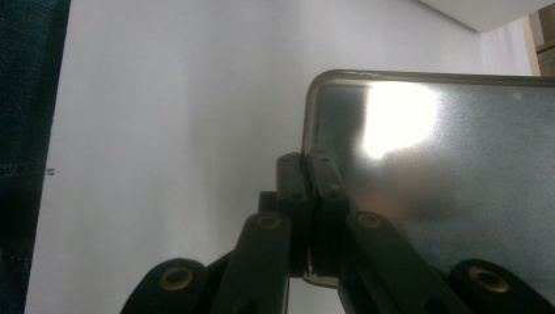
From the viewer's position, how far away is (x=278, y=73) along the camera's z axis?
184 mm

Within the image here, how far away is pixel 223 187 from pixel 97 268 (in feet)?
0.217

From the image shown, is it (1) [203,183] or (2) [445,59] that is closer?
(1) [203,183]

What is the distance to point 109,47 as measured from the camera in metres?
0.139

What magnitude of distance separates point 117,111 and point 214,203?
0.213 ft

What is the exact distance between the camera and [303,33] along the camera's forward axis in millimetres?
200

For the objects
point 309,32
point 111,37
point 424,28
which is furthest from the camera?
point 424,28

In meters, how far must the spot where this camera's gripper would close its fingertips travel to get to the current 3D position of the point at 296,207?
0.036

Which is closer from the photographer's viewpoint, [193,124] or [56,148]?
[56,148]

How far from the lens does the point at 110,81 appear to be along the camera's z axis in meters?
0.136

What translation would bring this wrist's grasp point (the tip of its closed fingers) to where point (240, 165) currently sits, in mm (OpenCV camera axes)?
(-30, -2, 49)

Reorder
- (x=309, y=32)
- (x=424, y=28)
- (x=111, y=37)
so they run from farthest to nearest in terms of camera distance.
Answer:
(x=424, y=28) → (x=309, y=32) → (x=111, y=37)

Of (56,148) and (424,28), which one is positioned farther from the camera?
(424,28)

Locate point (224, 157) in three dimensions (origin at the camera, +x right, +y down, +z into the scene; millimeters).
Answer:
(-29, 1, 158)

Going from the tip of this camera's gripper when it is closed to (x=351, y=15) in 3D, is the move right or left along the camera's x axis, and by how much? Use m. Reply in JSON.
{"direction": "right", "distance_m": 0.051}

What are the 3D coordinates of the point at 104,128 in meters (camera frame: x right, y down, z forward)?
(-0.081, -0.013, 0.132)

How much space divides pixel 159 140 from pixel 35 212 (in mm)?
57

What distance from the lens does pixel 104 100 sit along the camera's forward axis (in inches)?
5.27

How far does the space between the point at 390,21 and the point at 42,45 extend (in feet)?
0.820

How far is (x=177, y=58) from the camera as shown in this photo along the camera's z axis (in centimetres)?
15.4

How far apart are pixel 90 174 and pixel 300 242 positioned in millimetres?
103

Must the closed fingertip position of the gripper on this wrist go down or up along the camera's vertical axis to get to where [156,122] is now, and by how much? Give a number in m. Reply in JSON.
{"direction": "up", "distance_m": 0.024}

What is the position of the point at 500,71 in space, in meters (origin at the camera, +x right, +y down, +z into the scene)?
(0.267, -0.102, 0.336)

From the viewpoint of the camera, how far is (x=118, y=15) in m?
0.143

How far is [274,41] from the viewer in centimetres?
18.7

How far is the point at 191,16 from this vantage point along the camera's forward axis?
16.2 centimetres
